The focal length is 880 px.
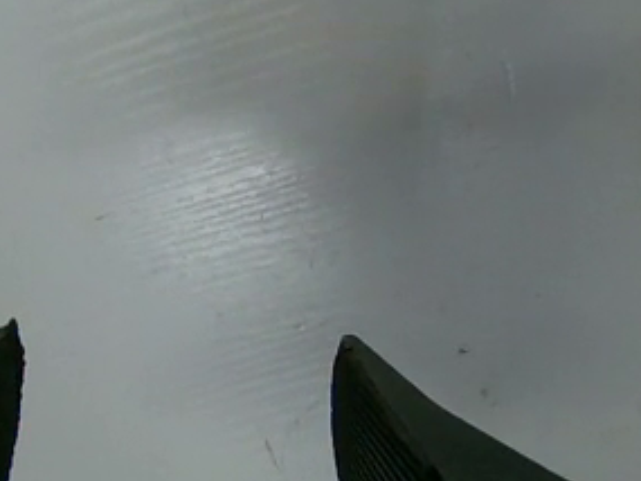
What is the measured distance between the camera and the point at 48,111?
0.787 feet

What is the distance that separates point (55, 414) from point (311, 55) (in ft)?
0.460

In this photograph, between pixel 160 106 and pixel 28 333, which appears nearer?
pixel 160 106

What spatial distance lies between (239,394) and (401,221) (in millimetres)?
74

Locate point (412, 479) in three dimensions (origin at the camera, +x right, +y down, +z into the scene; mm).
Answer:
(9, 24, 89)

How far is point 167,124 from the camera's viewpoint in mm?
240

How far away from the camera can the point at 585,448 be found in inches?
10.67

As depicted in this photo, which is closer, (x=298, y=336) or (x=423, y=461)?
(x=423, y=461)

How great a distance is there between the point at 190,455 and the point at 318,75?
0.127 metres

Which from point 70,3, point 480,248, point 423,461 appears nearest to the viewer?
point 423,461

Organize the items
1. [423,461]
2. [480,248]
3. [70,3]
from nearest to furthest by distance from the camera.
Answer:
[423,461]
[70,3]
[480,248]

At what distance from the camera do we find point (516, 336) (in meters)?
0.259

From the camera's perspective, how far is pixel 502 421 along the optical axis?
0.883ft

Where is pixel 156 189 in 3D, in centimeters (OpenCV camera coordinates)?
(-4.7, -1.4, 24.7)

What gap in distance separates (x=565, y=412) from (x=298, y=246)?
93 mm

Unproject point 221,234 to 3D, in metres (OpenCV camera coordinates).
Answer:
(-0.029, -0.002, 0.251)

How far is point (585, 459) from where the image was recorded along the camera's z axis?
273 mm

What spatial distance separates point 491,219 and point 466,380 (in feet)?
0.165

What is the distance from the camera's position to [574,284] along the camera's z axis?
0.253 metres

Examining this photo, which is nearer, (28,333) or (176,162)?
(176,162)

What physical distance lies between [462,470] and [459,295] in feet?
0.549

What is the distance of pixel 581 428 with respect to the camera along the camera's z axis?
0.881 ft

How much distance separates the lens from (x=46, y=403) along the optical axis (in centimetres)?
27.4
